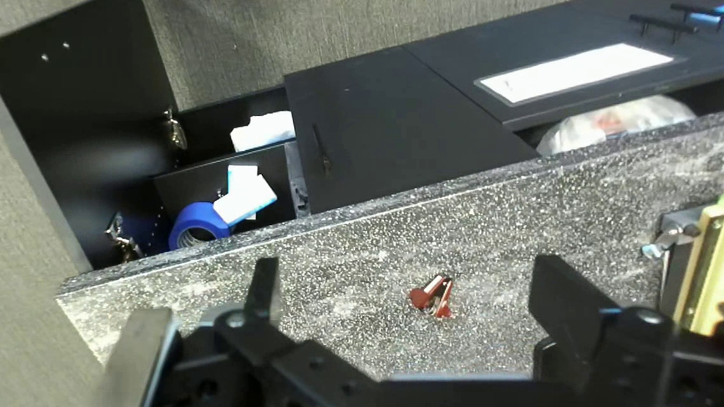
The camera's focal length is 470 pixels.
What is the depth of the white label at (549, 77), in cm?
77.6
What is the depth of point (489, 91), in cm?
83.1
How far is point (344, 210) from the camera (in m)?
0.60
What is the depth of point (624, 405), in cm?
8.0
